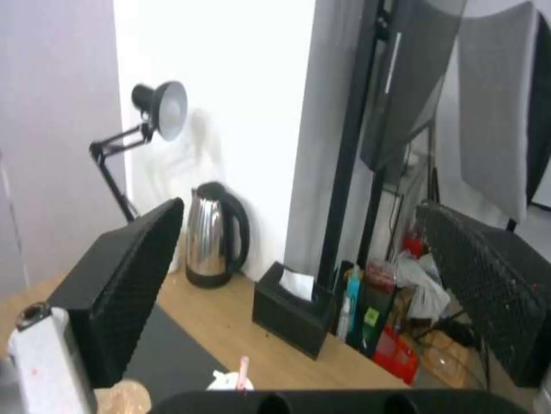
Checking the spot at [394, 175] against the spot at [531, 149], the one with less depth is the spot at [531, 149].
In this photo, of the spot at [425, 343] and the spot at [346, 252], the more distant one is the spot at [425, 343].
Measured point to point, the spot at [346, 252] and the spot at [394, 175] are 602 millimeters apart.
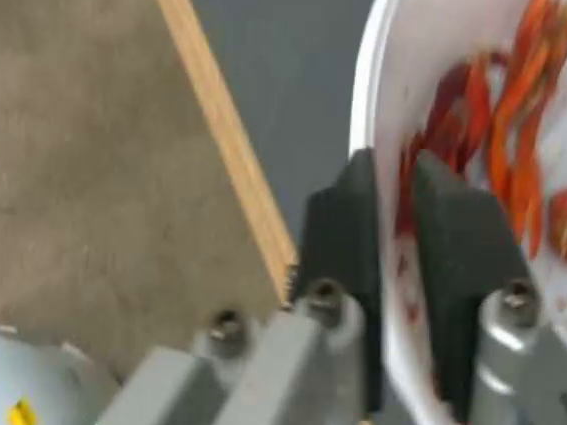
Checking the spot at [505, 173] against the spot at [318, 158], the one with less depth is the spot at [505, 173].
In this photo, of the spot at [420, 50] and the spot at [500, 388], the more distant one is the spot at [420, 50].
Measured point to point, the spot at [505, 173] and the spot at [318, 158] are 94 millimeters apart.
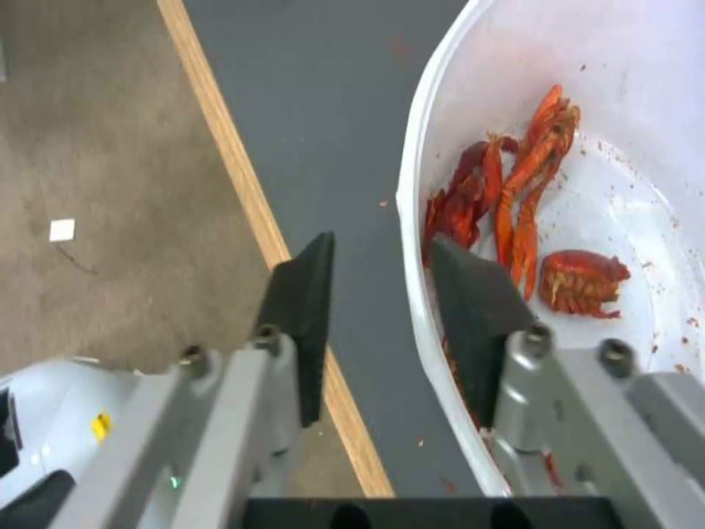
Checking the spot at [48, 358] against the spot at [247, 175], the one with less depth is the spot at [247, 175].
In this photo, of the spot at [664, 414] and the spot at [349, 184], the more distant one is the spot at [349, 184].
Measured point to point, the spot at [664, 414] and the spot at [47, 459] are 868 millimeters apart.
